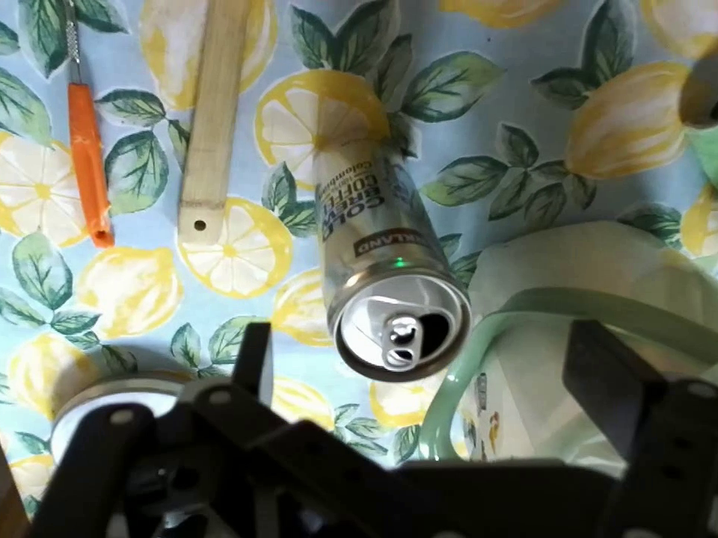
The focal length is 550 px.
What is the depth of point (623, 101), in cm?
31.9
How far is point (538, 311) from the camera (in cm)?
25.6
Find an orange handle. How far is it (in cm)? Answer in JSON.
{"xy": [85, 137], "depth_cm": 30.4}
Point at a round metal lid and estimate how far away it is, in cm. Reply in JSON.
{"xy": [152, 391], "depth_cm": 40.4}
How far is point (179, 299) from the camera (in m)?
0.38
